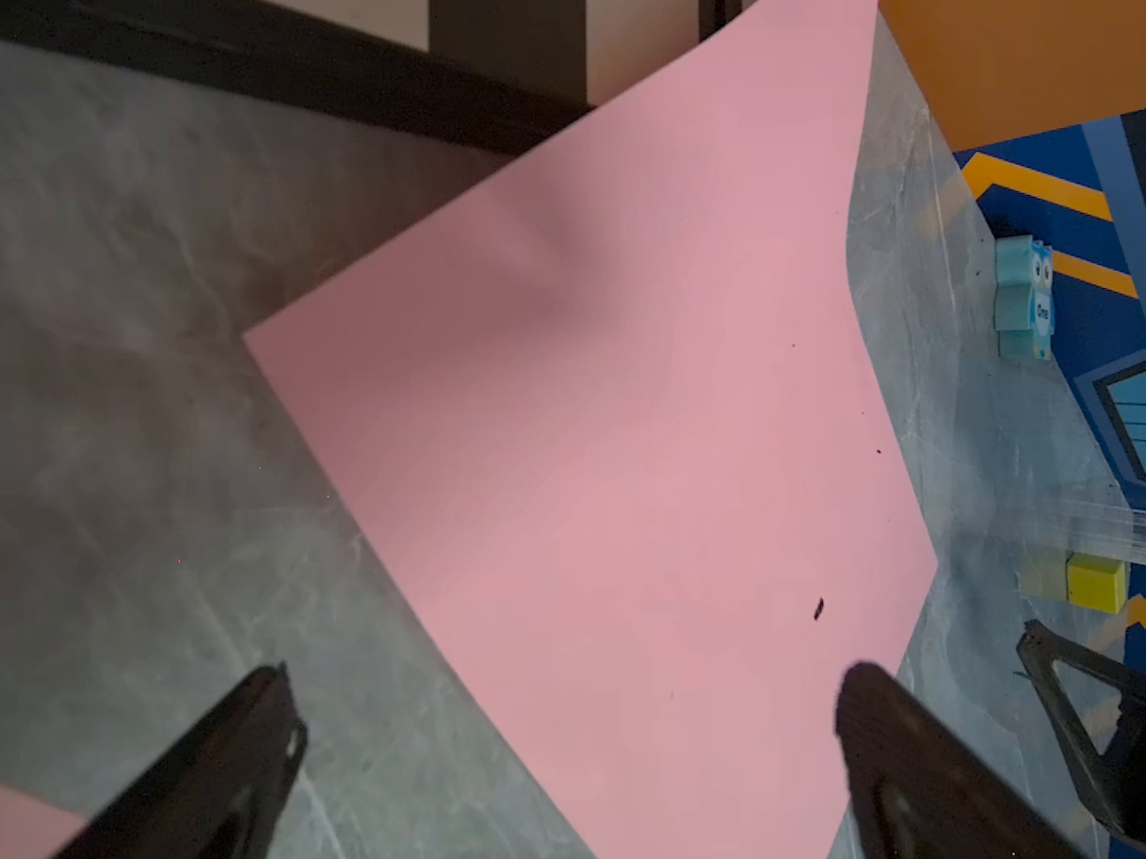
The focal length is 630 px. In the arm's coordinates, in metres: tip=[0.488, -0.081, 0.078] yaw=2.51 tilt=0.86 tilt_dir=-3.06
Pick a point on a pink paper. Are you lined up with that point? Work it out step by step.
Pink paper: at (581, 388)
Spot straight below the gripper: (394, 597)
Gap right in the image ≈ 0.052 m
Gap up in the image ≈ 0.042 m
Image right, in the arm's axes = (cos(yaw), sin(yaw)) = (cos(2.51), sin(2.51)) = (-0.807, 0.590)
Image up, in the arm's axes = (-sin(yaw), cos(yaw)) = (-0.590, -0.807)
Move = gap right * image right + gap up * image up = 0.052 * (-0.807, 0.590) + 0.042 * (-0.590, -0.807) = (-0.067, -0.003) m
Goal = tip + move = (0.488, -0.081) + (-0.067, -0.003) = (0.421, -0.084) m
Distance to move = sqrt((-0.067)^2 + (-0.003)^2) = 0.067 m
Lined up (within 0.02 m)? 0.067 >= 0.02, so no
